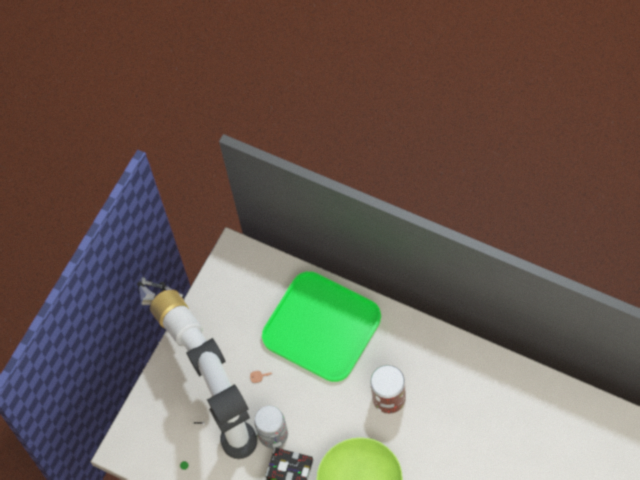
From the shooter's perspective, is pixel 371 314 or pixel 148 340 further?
pixel 148 340

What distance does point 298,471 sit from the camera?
3.64 meters

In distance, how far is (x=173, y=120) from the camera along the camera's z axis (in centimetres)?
487.0

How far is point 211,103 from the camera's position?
16.029ft

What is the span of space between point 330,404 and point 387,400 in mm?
157

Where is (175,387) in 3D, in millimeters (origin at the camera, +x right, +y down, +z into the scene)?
(-318, 325, 3774)

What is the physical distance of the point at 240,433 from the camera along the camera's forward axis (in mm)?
3602

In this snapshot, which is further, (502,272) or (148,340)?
(148,340)

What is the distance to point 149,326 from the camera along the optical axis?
4292mm

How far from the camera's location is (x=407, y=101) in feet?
15.89

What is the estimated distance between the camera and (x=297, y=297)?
3.84 m

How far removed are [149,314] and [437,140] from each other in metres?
1.03

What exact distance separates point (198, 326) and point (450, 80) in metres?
1.49

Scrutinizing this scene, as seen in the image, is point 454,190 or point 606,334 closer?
point 606,334

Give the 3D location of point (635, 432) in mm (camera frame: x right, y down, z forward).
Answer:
(674, 411, 3658)

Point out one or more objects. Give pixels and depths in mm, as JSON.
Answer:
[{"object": "can", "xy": [388, 389], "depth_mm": 3621}, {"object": "jar", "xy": [271, 426], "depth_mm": 3609}]

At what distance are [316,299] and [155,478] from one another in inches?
21.08

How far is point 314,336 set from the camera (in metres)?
3.80
